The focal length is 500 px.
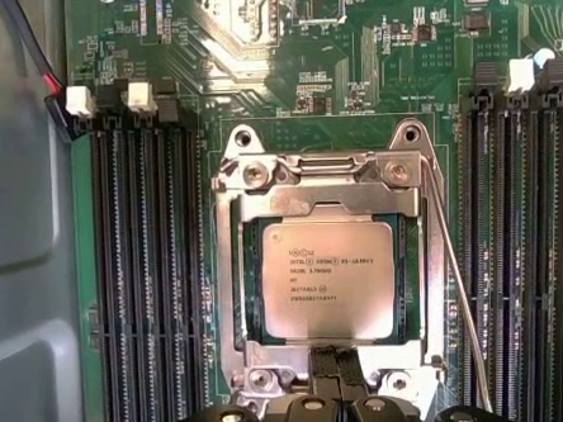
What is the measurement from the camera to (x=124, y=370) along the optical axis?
18.1 cm

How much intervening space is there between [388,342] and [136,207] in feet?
0.32

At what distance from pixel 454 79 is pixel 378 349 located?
92mm

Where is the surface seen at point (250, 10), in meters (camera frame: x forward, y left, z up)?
(0.169, 0.010, 0.067)

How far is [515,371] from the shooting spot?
0.16m

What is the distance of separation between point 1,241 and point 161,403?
0.254ft

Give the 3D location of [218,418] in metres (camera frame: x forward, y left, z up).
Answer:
(0.101, 0.013, -0.043)

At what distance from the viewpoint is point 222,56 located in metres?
0.17

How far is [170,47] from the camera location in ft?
0.57

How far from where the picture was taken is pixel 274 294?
16.5 cm

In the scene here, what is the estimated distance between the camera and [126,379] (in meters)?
0.18

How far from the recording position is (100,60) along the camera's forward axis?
17.7cm

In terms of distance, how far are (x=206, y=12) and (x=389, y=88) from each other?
0.07m

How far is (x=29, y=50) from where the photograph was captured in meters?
0.16

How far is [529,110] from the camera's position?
0.15 metres

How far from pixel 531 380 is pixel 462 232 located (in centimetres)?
5.4

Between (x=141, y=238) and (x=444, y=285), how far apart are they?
10.4 cm

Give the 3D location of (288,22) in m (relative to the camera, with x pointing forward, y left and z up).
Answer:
(0.168, -0.002, 0.063)
